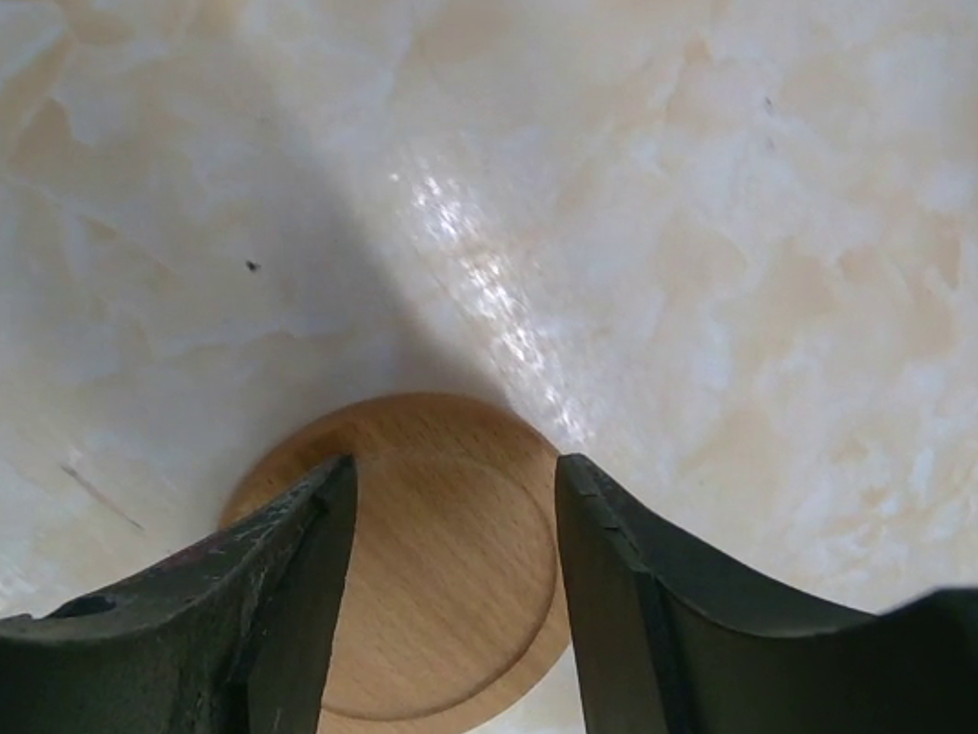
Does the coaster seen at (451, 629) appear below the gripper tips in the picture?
yes

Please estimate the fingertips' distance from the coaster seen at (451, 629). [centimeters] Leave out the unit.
4.6

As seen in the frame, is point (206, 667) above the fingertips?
no

